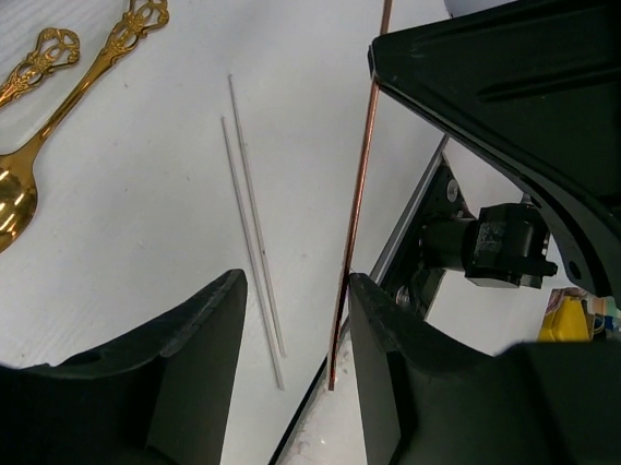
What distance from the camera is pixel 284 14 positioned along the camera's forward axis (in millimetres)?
337

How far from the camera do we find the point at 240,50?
12.22 inches

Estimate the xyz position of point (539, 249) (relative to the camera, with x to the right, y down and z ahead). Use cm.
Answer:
(21.8, 1.6, 40.2)

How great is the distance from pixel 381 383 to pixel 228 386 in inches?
2.22

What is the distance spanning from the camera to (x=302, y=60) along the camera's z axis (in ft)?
1.165

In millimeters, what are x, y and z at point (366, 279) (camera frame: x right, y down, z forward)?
(17, 15, 133)

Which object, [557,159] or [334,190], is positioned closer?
[557,159]

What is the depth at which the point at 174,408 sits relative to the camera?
7.6 cm

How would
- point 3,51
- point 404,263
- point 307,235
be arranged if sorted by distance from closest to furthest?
1. point 3,51
2. point 307,235
3. point 404,263

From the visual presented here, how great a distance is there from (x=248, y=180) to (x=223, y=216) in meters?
0.034

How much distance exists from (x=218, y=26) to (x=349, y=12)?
0.497 feet

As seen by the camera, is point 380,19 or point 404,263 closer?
point 380,19

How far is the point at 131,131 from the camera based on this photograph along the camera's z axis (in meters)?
0.259

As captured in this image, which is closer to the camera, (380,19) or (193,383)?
(193,383)

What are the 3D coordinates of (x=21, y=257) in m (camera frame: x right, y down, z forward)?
(-0.152, 0.013, 0.223)

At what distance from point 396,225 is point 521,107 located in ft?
1.193

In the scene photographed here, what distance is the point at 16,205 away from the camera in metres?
0.212

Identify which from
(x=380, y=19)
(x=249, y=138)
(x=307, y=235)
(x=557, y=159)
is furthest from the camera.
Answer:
(x=380, y=19)

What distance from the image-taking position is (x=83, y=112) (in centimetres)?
23.9

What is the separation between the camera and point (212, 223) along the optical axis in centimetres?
30.7

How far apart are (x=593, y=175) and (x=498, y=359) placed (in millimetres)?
101

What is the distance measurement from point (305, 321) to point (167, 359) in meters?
0.318

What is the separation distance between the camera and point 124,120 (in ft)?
0.839
